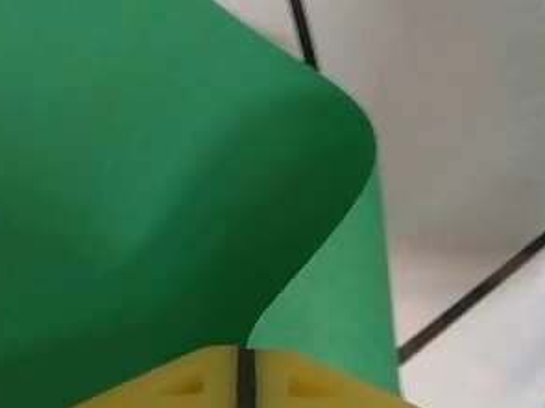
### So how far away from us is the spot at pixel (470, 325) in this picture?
177 millimetres

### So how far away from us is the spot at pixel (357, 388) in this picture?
82 millimetres

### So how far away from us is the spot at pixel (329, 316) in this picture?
111 millimetres

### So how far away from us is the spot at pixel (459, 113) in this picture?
174 millimetres

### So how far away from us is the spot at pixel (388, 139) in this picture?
157 millimetres

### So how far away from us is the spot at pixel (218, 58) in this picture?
123 millimetres

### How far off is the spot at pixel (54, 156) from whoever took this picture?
104 millimetres

